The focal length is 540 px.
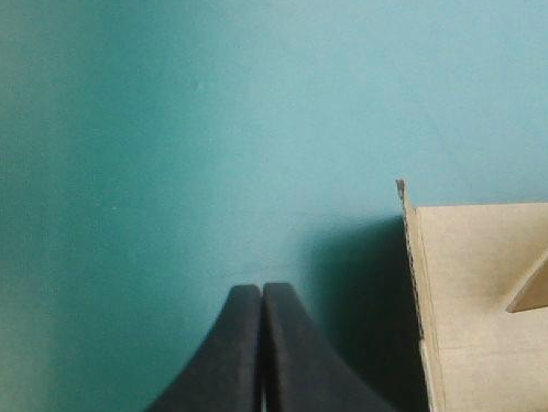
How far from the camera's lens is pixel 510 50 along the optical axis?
12.85 inches

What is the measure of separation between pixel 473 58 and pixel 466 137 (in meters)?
0.050

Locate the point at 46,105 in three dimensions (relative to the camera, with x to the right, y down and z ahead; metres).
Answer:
(-0.117, -0.052, 0.276)

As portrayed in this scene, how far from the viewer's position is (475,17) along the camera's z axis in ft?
1.077

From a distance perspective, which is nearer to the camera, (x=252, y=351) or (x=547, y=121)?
(x=252, y=351)

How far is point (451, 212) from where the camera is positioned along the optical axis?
0.285 meters

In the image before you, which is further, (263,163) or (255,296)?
(263,163)

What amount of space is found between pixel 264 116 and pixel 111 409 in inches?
6.41

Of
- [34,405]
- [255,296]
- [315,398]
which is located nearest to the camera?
[315,398]

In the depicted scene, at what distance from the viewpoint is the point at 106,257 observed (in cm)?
26.6

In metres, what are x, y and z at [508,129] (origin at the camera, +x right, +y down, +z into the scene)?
(0.134, -0.044, 0.315)

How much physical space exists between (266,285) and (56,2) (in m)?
0.247

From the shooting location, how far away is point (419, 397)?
0.276 meters

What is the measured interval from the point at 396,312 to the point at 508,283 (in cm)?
6.0

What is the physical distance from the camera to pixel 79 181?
27.1 cm

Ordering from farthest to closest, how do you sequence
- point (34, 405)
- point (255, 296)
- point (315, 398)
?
point (34, 405) > point (255, 296) > point (315, 398)

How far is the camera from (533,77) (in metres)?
0.324

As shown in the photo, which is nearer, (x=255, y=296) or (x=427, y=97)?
(x=255, y=296)

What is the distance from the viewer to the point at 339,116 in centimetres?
30.1

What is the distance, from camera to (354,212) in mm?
291

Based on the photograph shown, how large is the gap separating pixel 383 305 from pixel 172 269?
4.27 inches

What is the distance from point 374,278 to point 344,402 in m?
0.215

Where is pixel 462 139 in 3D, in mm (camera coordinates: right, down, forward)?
(106, -38, 309)
